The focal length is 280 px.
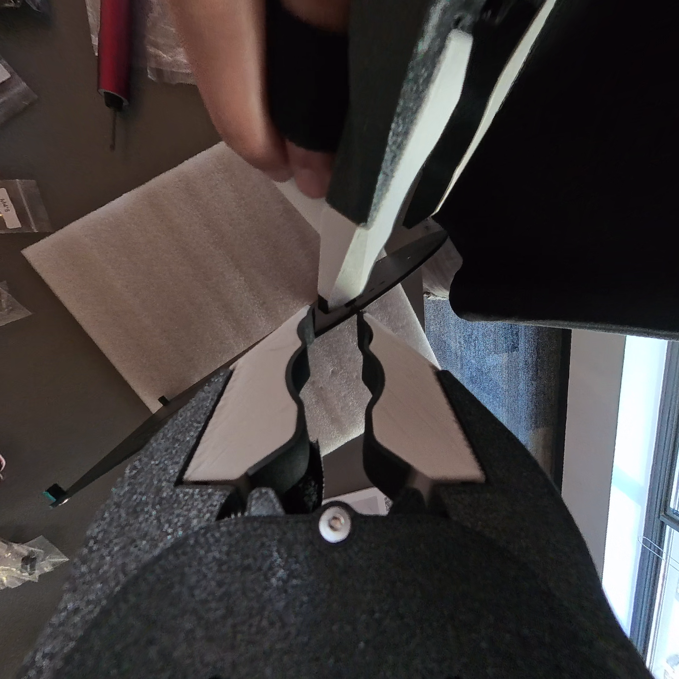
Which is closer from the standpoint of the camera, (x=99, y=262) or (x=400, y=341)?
(x=400, y=341)

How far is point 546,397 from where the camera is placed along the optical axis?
165.7 centimetres

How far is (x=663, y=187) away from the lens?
19.9cm

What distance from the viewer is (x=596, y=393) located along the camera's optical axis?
4.703 ft

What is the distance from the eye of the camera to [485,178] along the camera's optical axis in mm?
336

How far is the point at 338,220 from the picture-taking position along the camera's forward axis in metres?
0.084

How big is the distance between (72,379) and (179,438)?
289 mm

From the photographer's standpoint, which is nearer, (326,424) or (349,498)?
(326,424)

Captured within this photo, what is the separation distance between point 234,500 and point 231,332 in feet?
0.776

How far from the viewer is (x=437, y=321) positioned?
1460 mm

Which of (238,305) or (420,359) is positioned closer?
(420,359)

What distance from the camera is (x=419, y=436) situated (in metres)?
0.072

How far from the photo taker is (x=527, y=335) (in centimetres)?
155.3

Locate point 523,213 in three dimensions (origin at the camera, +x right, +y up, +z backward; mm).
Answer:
(200, 137, -311)

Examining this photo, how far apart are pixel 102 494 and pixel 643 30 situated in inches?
22.78

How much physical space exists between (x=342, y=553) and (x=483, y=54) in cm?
14.4

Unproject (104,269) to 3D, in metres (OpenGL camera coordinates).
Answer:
(-0.208, 0.062, -0.252)
